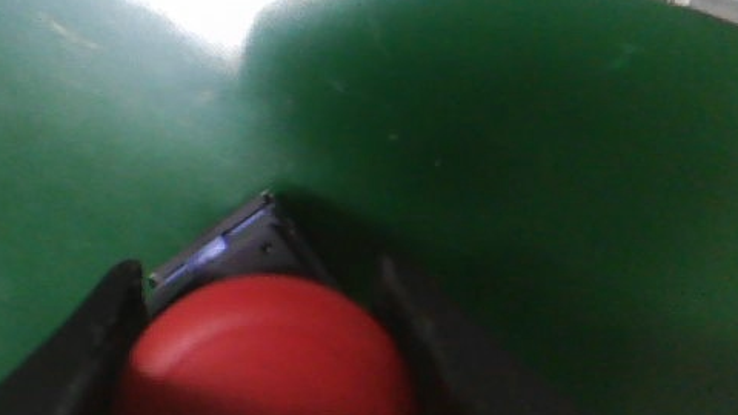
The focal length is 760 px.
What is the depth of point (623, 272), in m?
0.166
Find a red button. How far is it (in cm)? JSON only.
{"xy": [265, 386], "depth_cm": 8.5}
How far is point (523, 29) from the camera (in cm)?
16.3
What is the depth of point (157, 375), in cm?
8.7
